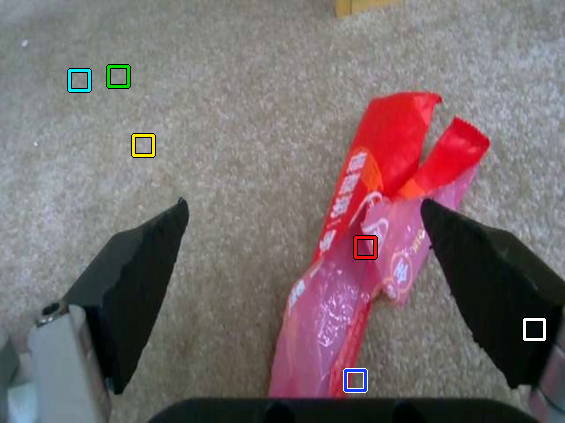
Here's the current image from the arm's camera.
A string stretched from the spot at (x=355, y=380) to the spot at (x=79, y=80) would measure four hundred nine millimetres.
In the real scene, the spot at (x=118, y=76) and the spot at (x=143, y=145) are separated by one hundred twenty millimetres, point to point.
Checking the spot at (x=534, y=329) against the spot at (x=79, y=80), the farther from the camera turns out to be the spot at (x=79, y=80).
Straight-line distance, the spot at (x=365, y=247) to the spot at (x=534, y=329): eighty-seven millimetres.
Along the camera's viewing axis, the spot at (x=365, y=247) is one hundred fifty-five millimetres out.
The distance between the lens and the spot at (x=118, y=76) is three hundred forty-two millimetres.
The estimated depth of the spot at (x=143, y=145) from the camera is two hundred seventy-four millimetres.
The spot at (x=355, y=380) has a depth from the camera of one hundred fifty-one millimetres.
